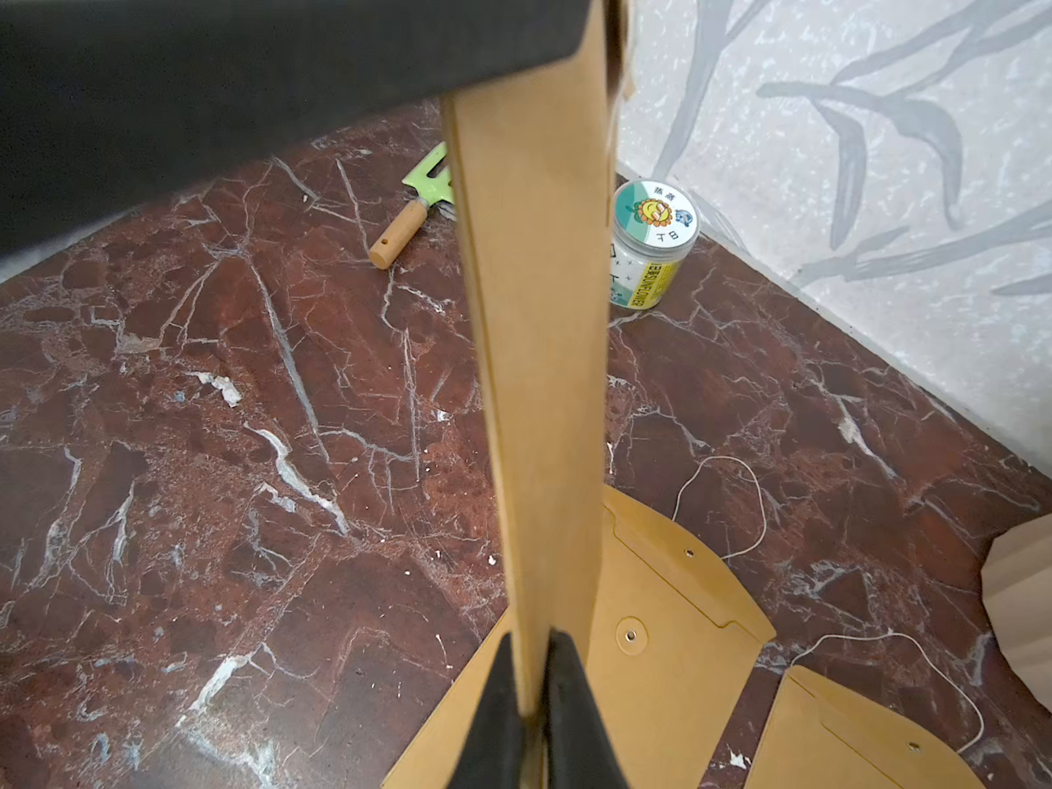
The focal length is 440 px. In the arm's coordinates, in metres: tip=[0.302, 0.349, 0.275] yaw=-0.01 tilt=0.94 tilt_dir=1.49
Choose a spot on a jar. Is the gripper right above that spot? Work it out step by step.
Jar: at (653, 223)
Where the gripper would land: (534, 650)
Error right in the image ~ 0.123 m
Error up in the image ~ 0.313 m
Image right, in the arm's axes = (cos(yaw), sin(yaw)) = (cos(-0.01), sin(-0.01)) = (1.000, -0.010)
Image up, in the arm's axes = (-sin(yaw), cos(yaw)) = (0.010, 1.000)
Move = error right * image right + error up * image up = 0.123 * (1.000, -0.010) + 0.313 * (0.010, 1.000) = (0.126, 0.312) m
Goal = tip + move = (0.302, 0.349) + (0.126, 0.312) = (0.428, 0.661) m
Length of the move = sqrt(0.126**2 + 0.312**2) = 0.336 m
Lined up (within 0.02 m)? 0.336 >= 0.02, so no
